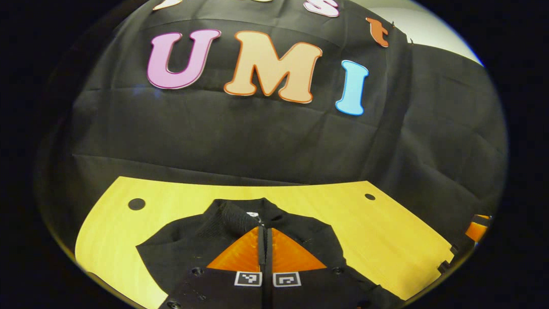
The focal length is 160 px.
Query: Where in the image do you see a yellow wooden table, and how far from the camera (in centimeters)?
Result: (x=379, y=238), 31.6 centimetres
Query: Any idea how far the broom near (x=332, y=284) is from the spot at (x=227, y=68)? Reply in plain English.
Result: I can't spot any broom.
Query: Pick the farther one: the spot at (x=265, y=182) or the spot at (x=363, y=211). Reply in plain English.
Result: The spot at (x=265, y=182) is further away.
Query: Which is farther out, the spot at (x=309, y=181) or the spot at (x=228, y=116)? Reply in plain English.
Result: The spot at (x=309, y=181) lies farther out.
